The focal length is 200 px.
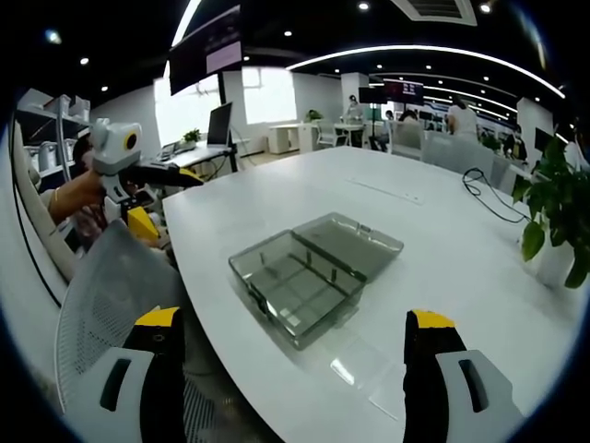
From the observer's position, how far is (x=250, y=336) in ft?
0.691

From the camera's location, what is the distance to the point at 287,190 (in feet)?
1.967

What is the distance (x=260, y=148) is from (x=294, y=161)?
450.2cm

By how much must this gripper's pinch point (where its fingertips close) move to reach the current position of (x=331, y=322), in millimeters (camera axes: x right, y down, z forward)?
(41, 60, 96)

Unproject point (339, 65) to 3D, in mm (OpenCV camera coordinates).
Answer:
(1267, -4626, 4100)

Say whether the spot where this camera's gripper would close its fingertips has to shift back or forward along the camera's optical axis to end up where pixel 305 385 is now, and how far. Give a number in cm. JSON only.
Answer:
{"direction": "forward", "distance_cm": 2.8}

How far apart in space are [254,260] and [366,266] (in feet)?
0.558

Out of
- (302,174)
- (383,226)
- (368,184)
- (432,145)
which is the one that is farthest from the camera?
(432,145)

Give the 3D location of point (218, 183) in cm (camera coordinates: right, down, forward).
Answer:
(-32.3, -17.7, 75.4)

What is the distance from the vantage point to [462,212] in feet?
1.348

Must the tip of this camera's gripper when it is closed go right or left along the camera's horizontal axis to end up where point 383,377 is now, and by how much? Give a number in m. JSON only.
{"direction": "right", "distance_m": 0.090}

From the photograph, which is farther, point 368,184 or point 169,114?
point 169,114

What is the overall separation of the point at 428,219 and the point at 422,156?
0.762 metres

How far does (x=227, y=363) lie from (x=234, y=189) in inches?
22.67

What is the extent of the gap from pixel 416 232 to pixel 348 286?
0.227 meters

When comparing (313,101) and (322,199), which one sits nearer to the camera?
(322,199)

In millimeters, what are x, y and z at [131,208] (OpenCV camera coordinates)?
(-203, -22, 177)

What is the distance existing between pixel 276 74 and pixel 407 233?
589.1 cm

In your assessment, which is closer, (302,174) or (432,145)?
(302,174)

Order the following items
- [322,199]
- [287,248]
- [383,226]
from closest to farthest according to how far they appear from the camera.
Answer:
[287,248] → [383,226] → [322,199]

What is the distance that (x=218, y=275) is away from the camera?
0.307 m

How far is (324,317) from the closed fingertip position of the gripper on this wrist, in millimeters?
70

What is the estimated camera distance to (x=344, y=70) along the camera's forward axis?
4421 mm

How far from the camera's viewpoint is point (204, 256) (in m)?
0.354

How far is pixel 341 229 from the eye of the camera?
0.352 meters

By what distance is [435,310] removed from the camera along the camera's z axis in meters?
0.203

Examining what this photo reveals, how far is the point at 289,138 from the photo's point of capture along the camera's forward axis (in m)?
4.624
